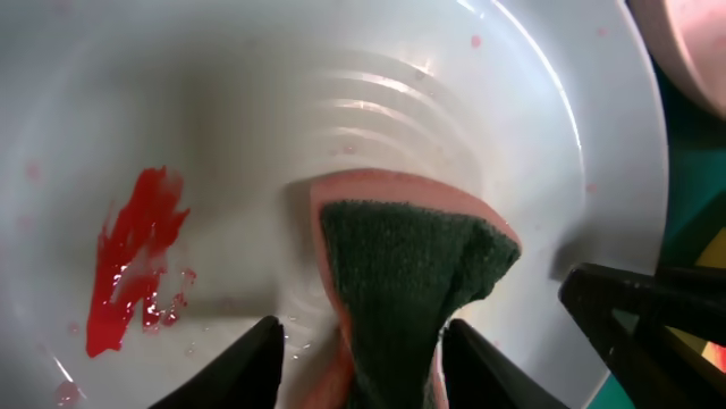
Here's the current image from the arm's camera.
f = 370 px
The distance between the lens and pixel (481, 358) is 2.8 inches.
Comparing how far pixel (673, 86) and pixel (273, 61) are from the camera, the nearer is pixel (273, 61).
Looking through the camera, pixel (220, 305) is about 4.0 inches away.
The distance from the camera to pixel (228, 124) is 3.5 inches.
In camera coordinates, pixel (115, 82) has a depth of 3.2 inches.
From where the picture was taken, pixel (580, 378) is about 4.8 inches away.
